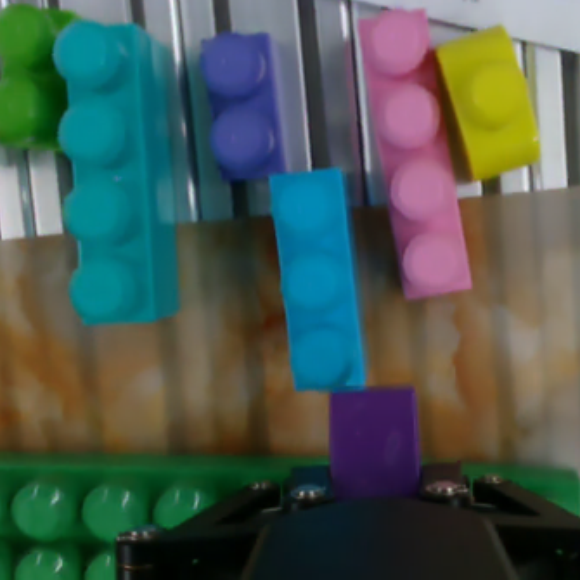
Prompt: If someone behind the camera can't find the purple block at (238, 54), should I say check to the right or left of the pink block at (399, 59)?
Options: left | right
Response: left

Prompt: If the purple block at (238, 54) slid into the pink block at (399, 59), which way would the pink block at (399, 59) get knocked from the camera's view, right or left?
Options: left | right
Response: right

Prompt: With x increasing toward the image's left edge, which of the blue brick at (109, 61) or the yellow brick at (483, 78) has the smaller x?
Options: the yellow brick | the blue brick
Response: the yellow brick

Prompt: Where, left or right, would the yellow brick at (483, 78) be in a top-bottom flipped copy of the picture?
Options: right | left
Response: right

